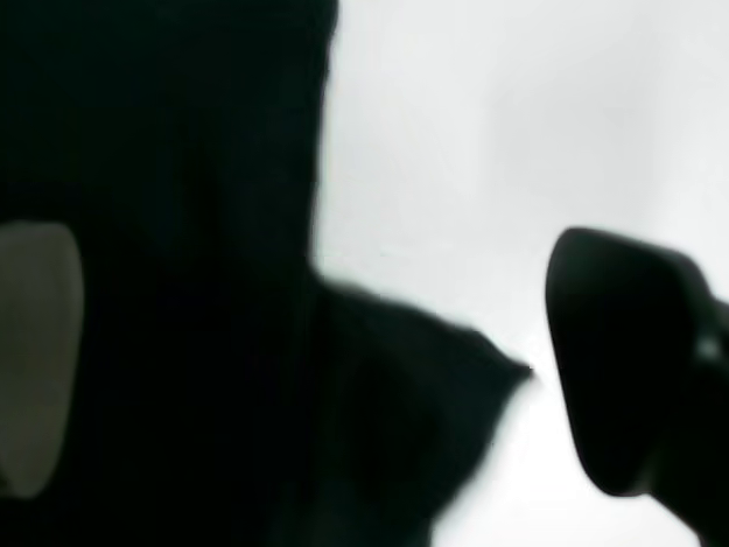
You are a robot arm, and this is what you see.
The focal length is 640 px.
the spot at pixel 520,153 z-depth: 230 mm
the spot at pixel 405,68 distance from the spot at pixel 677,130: 103 mm
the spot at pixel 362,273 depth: 213 mm
